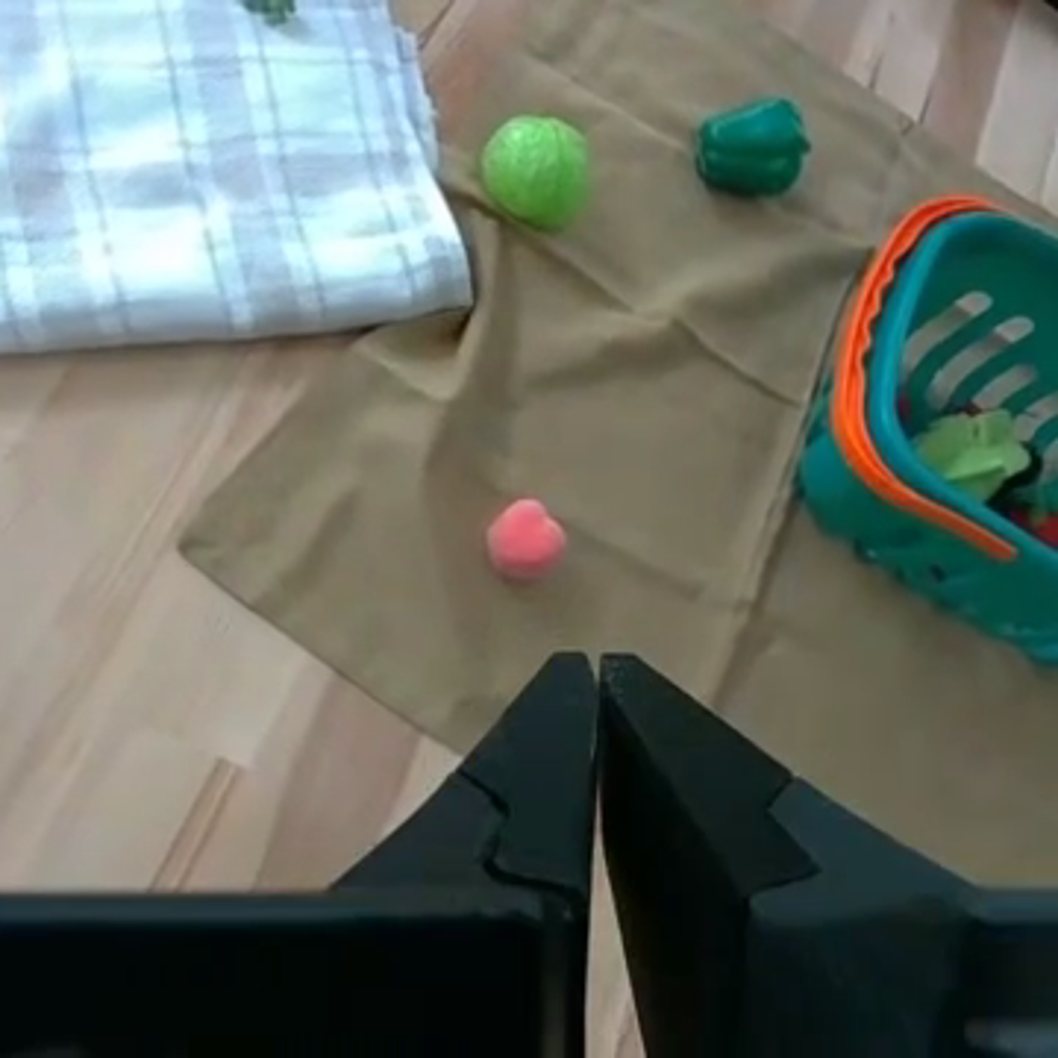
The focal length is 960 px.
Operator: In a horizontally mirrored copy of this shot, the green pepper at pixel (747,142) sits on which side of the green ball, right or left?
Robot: Left.
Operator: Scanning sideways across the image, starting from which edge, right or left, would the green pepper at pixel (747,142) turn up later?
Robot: Left.
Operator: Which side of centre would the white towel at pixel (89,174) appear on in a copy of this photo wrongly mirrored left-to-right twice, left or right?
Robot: Left.
